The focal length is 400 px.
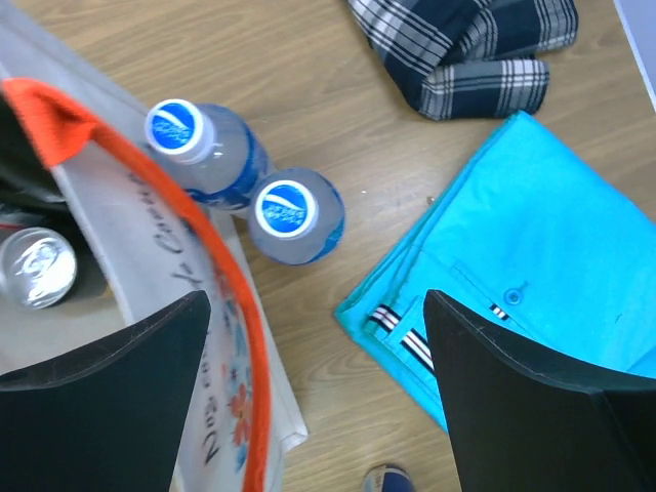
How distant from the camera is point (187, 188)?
250 mm

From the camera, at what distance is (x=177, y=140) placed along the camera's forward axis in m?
0.207

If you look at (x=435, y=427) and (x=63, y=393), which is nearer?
(x=63, y=393)

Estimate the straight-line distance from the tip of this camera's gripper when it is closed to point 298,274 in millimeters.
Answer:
263

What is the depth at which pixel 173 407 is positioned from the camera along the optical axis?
11.7 centimetres

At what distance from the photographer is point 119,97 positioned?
0.943ft

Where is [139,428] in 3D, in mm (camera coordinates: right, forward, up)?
(-46, 97, -44)

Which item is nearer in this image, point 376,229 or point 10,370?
point 10,370

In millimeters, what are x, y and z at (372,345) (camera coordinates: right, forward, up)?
(41, 398, -97)

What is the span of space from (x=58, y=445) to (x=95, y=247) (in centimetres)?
10.3

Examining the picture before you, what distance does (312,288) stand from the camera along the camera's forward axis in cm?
41.1

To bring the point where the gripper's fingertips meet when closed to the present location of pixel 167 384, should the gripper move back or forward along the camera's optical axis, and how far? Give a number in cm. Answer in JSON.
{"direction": "back", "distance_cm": 3.6}

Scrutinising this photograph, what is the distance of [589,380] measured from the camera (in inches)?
2.63

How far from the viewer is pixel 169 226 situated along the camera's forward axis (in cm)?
23.8

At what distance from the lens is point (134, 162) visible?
206 millimetres

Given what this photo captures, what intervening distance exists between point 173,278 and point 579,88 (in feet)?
1.399

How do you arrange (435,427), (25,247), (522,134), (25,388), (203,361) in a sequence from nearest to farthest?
1. (25,388)
2. (203,361)
3. (25,247)
4. (522,134)
5. (435,427)

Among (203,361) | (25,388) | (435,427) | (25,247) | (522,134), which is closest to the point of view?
(25,388)

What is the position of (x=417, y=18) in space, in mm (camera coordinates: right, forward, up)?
(79, 363, 209)

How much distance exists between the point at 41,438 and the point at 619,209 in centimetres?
44.7

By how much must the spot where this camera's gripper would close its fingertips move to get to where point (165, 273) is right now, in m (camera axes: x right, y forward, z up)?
(-0.079, 0.057, 0.007)

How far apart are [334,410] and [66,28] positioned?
49.1 cm

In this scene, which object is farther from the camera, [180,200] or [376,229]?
[376,229]

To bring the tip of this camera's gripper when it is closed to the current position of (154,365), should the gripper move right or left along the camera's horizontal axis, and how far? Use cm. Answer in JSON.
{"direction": "left", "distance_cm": 4.0}

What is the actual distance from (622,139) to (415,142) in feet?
0.687

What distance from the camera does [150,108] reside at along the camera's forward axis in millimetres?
419

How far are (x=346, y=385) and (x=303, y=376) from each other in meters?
0.045
